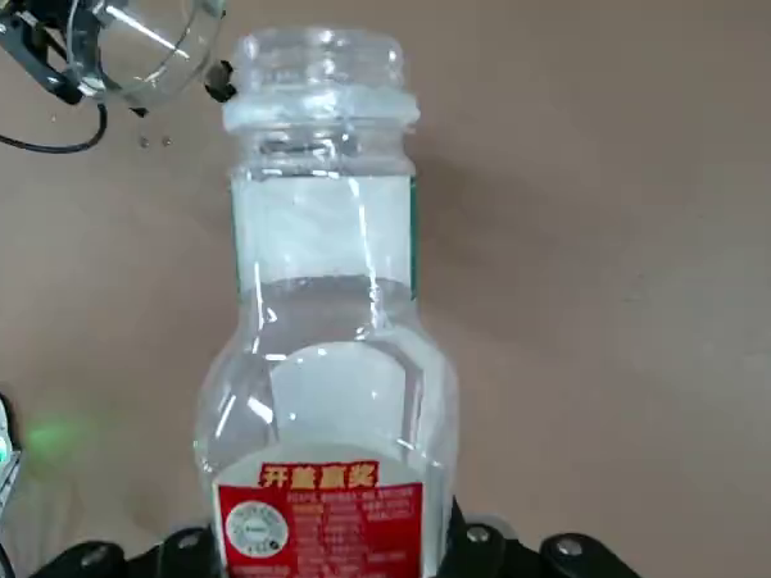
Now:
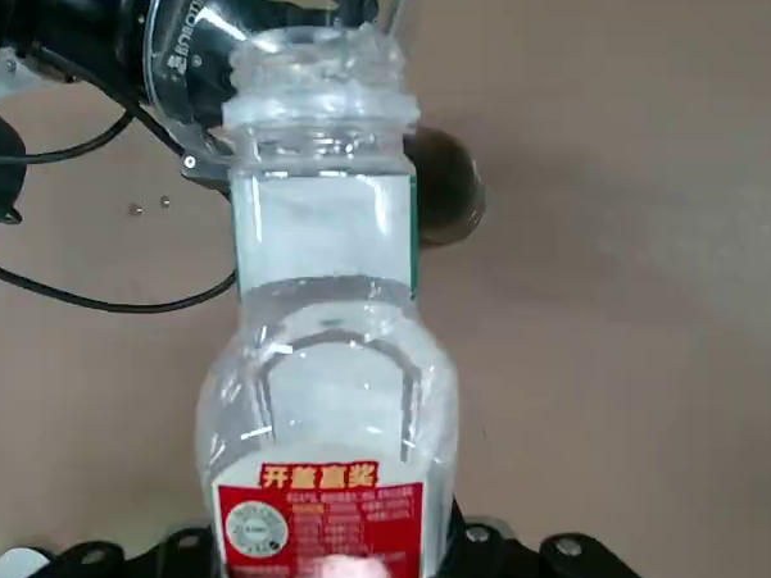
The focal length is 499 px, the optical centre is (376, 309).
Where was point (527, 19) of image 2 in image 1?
[468, 59]
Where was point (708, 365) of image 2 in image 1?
[531, 375]
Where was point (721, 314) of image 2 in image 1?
[552, 335]
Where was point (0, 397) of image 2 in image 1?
[6, 266]
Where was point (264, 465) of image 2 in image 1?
moved
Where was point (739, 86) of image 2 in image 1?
[612, 150]
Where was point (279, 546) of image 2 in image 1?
moved
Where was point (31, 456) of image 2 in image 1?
[14, 318]
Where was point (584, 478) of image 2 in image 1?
hidden
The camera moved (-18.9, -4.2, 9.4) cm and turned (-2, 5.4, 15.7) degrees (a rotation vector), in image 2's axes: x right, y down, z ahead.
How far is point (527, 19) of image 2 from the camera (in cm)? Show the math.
In image 1: (468, 59)
Lens distortion: small
Without the rotation = (468, 59) rotated by (2, -5.4, -15.7) degrees = (348, 29)
Disparity in x = 348 − 527 = -179 px
Pixels from centre = 348 − 376 = -28 px
Depth = (focal length × move right − pixels from centre × move ahead) / disparity = (499 × (-18.9) − (-28) × 9.4) / (-179) = (-9431.1 − (-263.2)) / (-179) = -9167.9 / (-179) = 51.2 cm
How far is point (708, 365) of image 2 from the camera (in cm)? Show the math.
In image 1: (531, 375)
Lens distortion: small
Without the rotation = (531, 375) rotated by (2, -5.4, -15.7) degrees = (490, 319)
Disparity in x = 490 − 708 = -218 px
Pixels from centre = 490 − 376 = 114 px
Depth = (focal length × move right − pixels from centre × move ahead) / disparity = (499 × (-18.9) − 114 × 9.4) / (-218) = (-9431.1 − 1071.6) / (-218) = -10502.7 / (-218) = 48.2 cm
